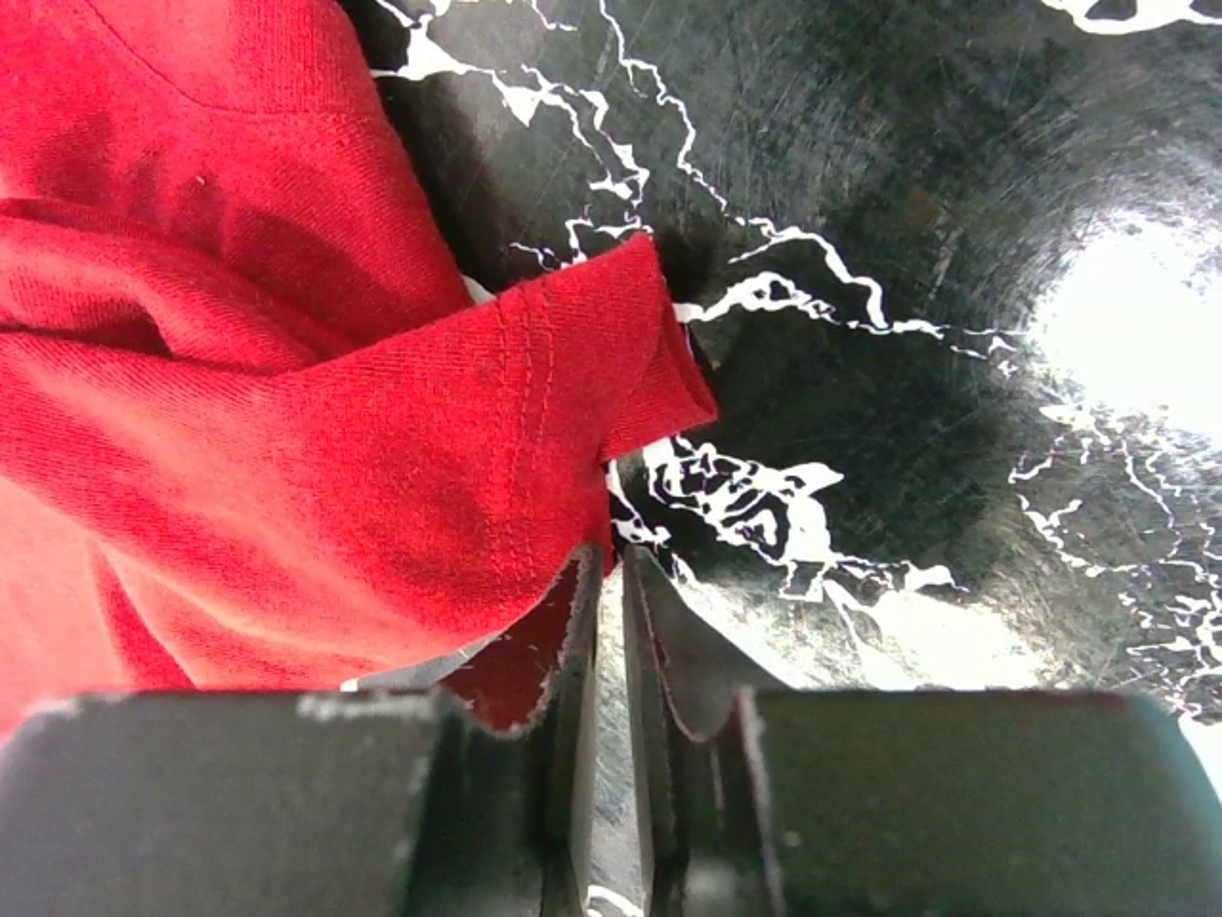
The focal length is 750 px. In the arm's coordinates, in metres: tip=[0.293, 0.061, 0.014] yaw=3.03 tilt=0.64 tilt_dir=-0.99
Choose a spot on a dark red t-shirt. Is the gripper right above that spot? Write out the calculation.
Dark red t-shirt: pixel (287, 440)
Where the gripper would land: (616, 557)
Offset right in the image ≈ -0.037 m
Offset up in the image ≈ 0.034 m
Image right, in the arm's axes = (cos(yaw), sin(yaw)) = (cos(3.03), sin(3.03)) = (-0.994, 0.111)
Image up, in the arm's axes = (-sin(yaw), cos(yaw)) = (-0.111, -0.994)
Move = offset right × image right + offset up × image up = -0.037 × (-0.994, 0.111) + 0.034 × (-0.111, -0.994) = (0.033, -0.038) m
Goal = tip + move = (0.293, 0.061) + (0.033, -0.038) = (0.326, 0.023) m
Length of the move = √(0.033² + (-0.038)²) = 0.050 m
Lined up (within 0.02 m)? 0.050 ≥ 0.02, so no
